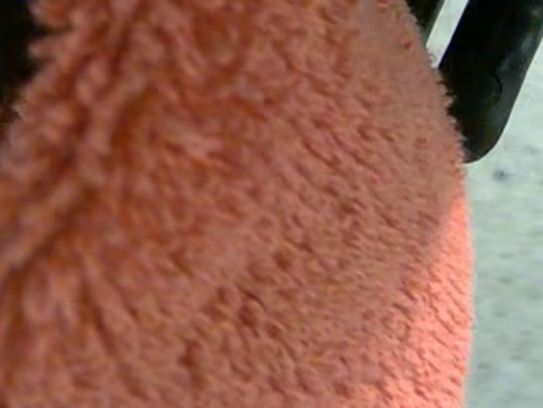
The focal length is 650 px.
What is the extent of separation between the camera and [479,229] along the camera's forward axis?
1.609 ft

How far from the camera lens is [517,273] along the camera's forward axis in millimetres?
476

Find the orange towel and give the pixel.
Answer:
[201,298]

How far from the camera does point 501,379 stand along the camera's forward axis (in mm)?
446

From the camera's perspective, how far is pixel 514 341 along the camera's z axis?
0.456 metres

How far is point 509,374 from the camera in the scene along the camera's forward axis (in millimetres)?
448

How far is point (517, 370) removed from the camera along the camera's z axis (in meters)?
0.449
